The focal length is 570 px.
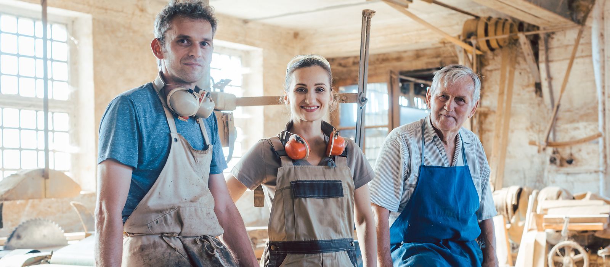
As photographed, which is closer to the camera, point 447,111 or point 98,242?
point 98,242

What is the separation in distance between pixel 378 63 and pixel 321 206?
7.17 meters

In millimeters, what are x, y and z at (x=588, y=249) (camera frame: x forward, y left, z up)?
(6086, -3051, -1246)

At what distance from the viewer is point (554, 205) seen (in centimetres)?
595

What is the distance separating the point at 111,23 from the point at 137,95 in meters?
5.60

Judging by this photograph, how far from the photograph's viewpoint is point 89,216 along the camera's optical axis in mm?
5566

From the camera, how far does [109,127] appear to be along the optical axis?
1687 millimetres

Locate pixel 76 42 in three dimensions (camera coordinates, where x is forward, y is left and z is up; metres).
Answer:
(6.89, 2.78, 1.10)

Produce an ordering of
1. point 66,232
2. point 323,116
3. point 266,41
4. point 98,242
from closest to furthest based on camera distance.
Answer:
1. point 98,242
2. point 323,116
3. point 66,232
4. point 266,41

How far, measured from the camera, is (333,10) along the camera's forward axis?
26.4 ft

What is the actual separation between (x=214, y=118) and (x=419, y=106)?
8052 millimetres

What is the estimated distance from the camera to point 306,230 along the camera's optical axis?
7.50 feet

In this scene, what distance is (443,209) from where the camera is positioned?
2.68m

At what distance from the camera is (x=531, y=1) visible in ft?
19.9

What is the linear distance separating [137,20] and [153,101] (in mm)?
5784

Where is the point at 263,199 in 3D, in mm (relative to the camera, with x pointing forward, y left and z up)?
(2562, 187, -300)

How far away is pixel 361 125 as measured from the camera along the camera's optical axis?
309 centimetres

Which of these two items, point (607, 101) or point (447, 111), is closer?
point (447, 111)

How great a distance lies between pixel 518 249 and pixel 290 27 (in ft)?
15.5

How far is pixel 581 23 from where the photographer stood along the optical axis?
703cm

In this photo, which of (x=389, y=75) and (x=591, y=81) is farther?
(x=389, y=75)

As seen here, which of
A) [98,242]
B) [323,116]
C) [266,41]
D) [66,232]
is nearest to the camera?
[98,242]

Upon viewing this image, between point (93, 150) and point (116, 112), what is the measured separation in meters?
5.43
